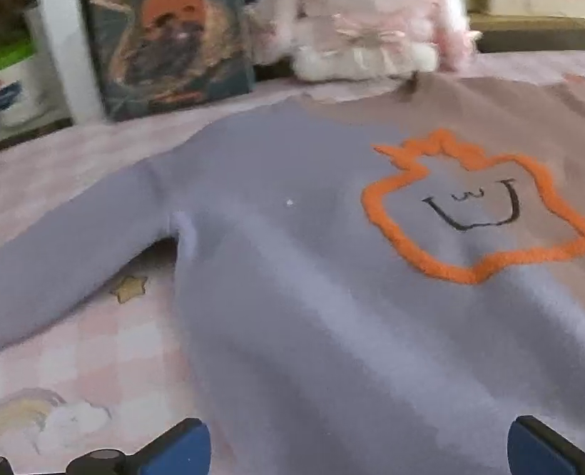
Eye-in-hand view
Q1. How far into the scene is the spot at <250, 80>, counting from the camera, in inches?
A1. Around 21.7 in.

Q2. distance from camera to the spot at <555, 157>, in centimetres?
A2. 38.2 cm.

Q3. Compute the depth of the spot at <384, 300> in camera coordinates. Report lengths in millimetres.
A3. 274 mm.

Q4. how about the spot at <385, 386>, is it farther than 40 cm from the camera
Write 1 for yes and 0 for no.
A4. 0

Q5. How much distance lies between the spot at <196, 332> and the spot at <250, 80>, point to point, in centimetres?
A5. About 35.1 cm apart.

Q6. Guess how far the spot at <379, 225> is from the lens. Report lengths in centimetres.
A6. 33.3 cm.

